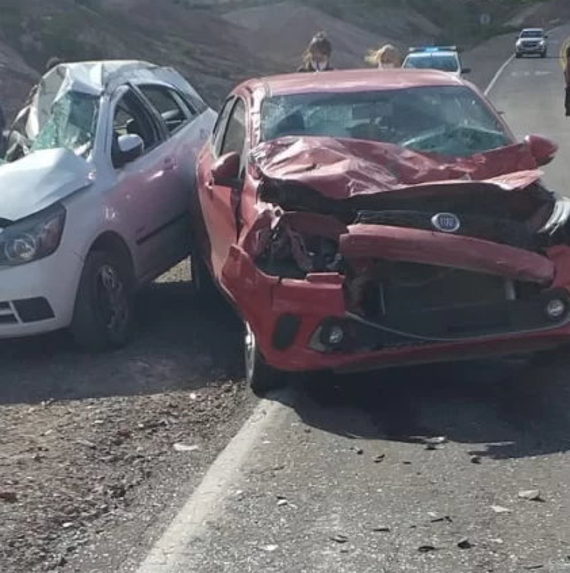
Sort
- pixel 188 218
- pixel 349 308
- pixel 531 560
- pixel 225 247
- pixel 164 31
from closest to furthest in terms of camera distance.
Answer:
pixel 531 560
pixel 349 308
pixel 225 247
pixel 188 218
pixel 164 31

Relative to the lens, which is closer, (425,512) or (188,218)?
(425,512)

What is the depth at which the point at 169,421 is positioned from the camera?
6.92 m

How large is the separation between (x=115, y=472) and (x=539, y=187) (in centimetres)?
265

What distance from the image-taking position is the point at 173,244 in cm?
968

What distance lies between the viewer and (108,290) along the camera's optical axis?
856 cm

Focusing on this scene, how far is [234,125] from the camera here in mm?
8962

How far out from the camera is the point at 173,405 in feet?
23.8

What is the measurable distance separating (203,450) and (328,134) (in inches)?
97.7

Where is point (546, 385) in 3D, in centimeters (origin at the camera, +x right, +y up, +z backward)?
(134, -51, -722)

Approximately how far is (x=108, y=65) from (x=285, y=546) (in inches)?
236

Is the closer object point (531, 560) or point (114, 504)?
point (531, 560)

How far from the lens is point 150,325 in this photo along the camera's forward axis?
9.25 meters

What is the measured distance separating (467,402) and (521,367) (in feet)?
2.48

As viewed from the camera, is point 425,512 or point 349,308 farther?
point 349,308

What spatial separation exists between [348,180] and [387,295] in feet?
2.28

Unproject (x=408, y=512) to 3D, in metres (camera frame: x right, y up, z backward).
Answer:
(0.47, -0.86, -5.33)

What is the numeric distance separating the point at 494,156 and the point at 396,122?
2.79ft

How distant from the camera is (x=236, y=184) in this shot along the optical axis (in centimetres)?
794

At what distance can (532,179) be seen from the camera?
7.06 meters

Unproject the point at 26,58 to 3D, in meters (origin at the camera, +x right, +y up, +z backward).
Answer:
(-6.98, 6.14, -37.14)

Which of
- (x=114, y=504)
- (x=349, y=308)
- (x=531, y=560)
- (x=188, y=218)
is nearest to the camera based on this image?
(x=531, y=560)

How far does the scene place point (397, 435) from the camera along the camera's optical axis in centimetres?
643
